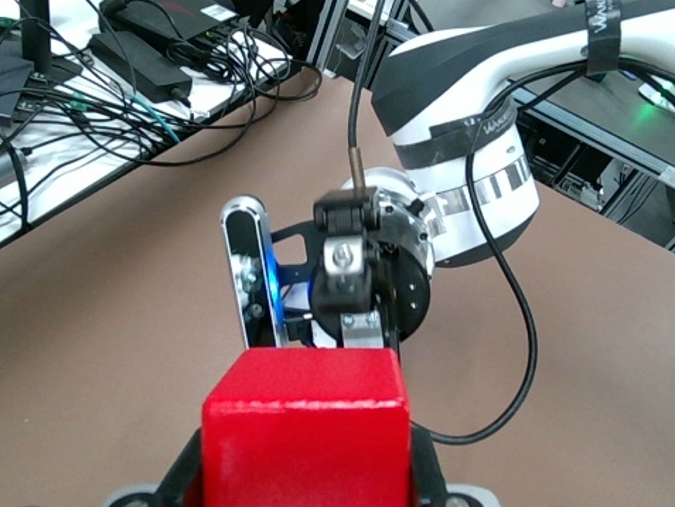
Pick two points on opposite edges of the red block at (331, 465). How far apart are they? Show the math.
True size: about 5.0 cm
Edges: (203, 465), (409, 465)
Apparent size = 409 - 203 = 206 px
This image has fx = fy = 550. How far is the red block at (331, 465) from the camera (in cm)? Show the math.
Depth = focal length * true size / apparent size = 550 * 5.0 / 206 = 13.3 cm
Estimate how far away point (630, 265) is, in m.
1.147
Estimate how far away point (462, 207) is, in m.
0.444
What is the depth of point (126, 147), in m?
0.859
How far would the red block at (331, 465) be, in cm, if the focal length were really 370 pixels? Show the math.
Depth = focal length * true size / apparent size = 370 * 5.0 / 206 = 9.0 cm
